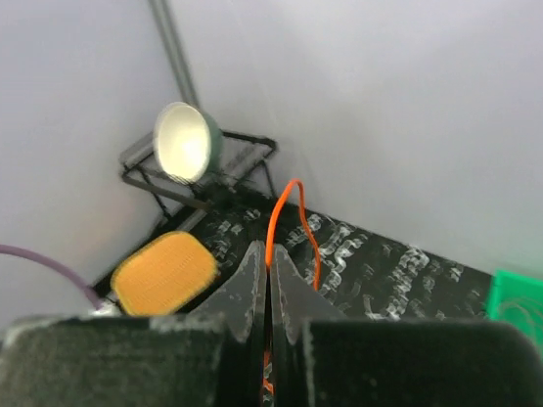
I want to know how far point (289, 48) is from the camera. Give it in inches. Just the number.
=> 25.9
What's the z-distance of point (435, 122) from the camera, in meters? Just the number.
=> 0.591
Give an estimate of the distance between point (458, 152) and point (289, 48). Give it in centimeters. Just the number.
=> 32.9
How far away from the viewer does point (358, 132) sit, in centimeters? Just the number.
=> 69.3
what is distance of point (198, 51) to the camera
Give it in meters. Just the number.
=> 0.794
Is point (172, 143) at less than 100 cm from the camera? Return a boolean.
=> true
